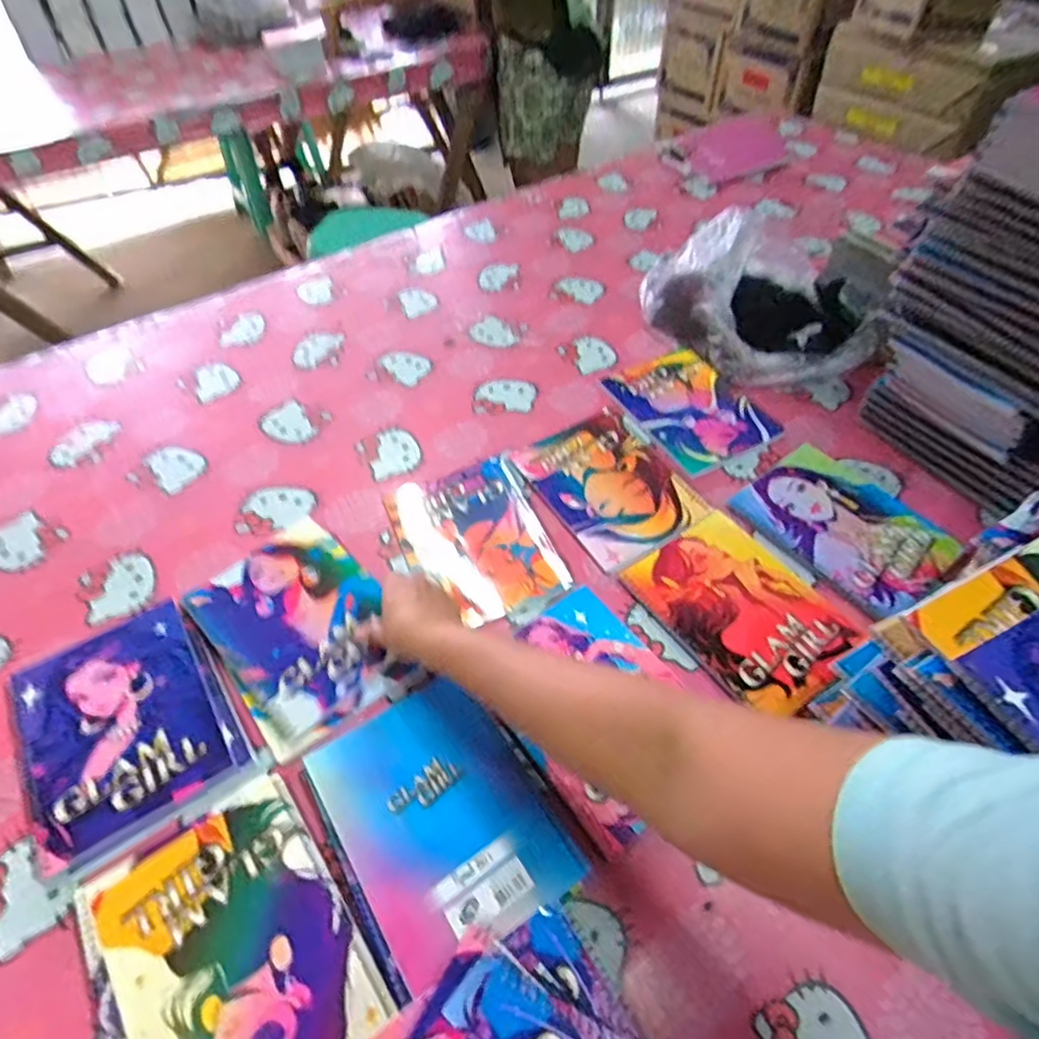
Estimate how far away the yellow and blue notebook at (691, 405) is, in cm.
79.4
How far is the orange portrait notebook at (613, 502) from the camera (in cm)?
71.3
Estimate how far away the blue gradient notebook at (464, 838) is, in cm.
49.0
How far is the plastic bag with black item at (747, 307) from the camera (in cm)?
82.9
